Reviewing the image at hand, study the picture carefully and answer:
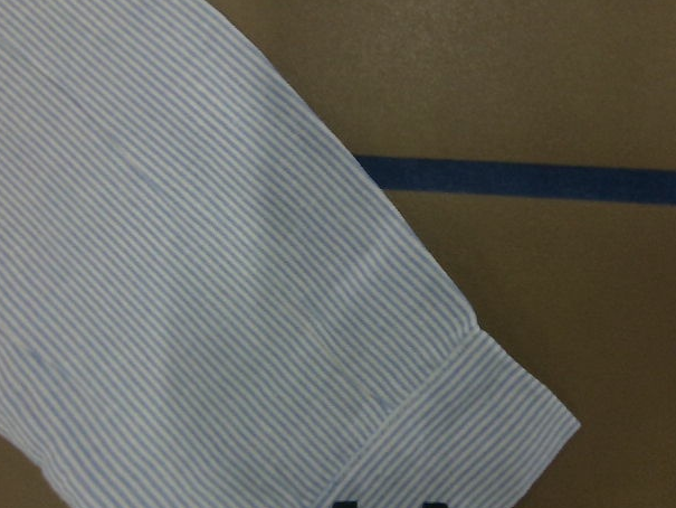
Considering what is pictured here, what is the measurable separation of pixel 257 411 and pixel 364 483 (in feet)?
0.122

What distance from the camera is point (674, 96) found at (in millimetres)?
149

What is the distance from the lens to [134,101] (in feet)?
0.534

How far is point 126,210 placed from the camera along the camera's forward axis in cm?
16.2

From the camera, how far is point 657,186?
0.149 meters

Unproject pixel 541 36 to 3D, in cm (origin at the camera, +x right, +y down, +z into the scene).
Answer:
(6.0, -6.5, 15.3)

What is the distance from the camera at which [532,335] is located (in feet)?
0.497

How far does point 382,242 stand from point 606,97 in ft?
0.256

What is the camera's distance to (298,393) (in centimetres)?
15.3

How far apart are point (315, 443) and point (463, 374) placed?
4.7 centimetres

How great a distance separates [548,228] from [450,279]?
33 millimetres

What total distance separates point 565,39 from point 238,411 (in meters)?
0.147

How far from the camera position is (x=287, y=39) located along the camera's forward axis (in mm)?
160

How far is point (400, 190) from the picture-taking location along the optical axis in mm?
156

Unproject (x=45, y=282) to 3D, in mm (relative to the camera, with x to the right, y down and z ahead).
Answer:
(-92, 9, 163)

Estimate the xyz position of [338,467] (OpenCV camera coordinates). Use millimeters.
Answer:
(0, 61, 148)

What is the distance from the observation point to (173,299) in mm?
158

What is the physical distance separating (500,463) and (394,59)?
0.122m
